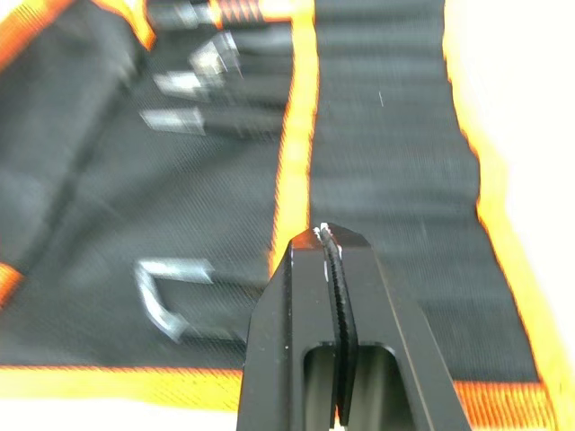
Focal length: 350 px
Prompt: What is the distance between point <299, 218> and point <130, 367>, measured point to point?
A) 0.067 meters
B) 0.115 meters
Response: A) 0.067 meters

Prompt: What distance is point <320, 91> from the camera at?
A) 0.982 meters
B) 0.533 meters
C) 0.157 meters
D) 0.289 meters
Response: C) 0.157 meters

Prompt: Note to self: check how much farther point <299, 218> is from the camera than point <130, 367>.
A) 0.024 meters
B) 0.107 meters
C) 0.050 meters
Response: A) 0.024 meters

